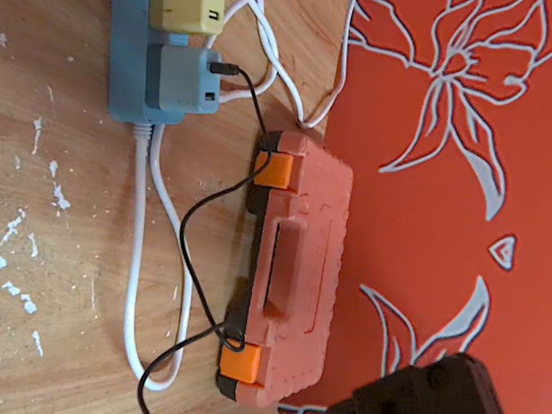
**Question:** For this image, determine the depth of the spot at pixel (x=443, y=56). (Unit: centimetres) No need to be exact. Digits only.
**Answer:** 82

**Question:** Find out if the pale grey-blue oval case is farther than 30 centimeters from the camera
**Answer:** No pale grey-blue oval case in this image.

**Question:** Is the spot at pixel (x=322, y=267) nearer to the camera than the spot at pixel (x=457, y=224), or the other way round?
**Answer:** spot at pixel (x=322, y=267)

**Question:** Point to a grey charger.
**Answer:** (x=181, y=77)

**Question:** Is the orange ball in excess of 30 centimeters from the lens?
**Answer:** Not in the image.

